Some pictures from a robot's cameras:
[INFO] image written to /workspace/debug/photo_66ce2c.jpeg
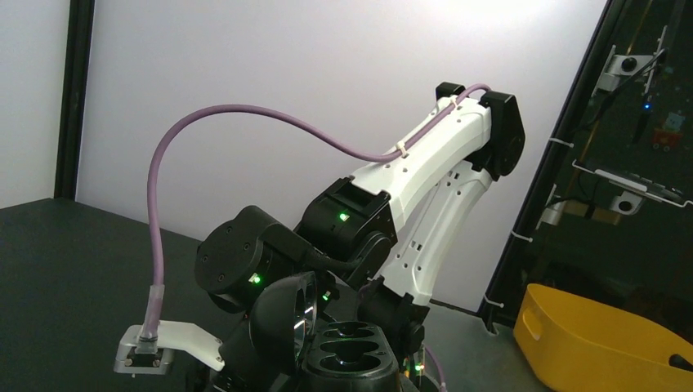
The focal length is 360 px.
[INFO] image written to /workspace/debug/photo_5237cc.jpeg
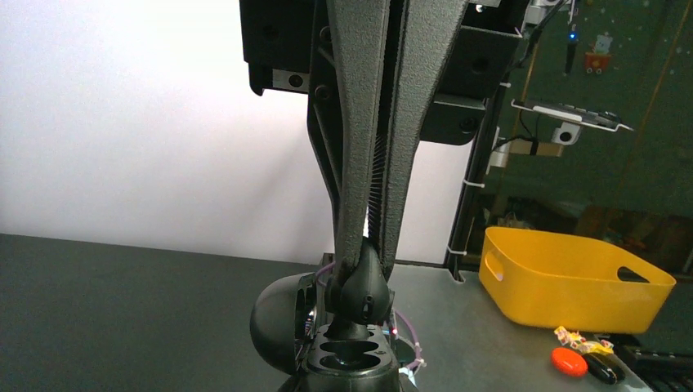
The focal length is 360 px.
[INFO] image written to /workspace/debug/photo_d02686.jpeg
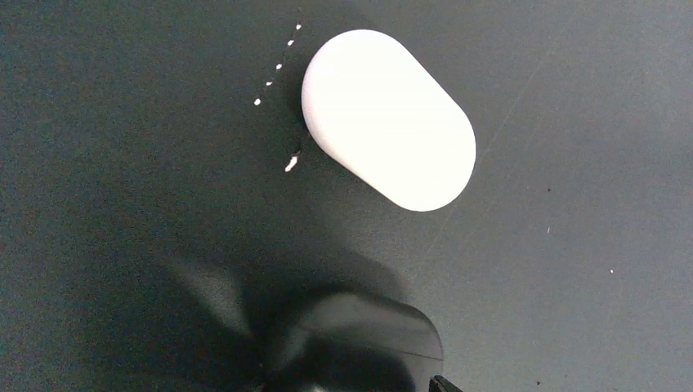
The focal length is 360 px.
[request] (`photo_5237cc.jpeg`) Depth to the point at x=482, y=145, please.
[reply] Around 721mm.
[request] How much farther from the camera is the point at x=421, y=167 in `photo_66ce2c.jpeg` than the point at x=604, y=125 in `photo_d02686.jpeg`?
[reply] 129mm.
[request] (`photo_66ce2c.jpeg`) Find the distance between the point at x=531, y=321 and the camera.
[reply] Around 658mm.
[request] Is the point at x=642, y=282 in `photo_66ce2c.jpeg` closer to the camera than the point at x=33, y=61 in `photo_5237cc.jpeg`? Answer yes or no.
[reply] No.
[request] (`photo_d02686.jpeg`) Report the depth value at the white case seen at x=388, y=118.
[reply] Around 103mm.
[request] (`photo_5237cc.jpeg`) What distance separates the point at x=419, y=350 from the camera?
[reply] Around 527mm.
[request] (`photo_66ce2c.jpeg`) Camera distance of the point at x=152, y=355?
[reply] Around 260mm.
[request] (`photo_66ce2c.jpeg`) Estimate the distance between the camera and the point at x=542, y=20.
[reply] Around 653mm.
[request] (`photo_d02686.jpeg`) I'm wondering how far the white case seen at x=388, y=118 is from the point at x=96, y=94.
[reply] Around 73mm.
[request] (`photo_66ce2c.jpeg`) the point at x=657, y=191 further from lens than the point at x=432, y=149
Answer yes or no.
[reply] Yes.
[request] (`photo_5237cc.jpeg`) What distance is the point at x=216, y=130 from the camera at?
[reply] Around 681mm.
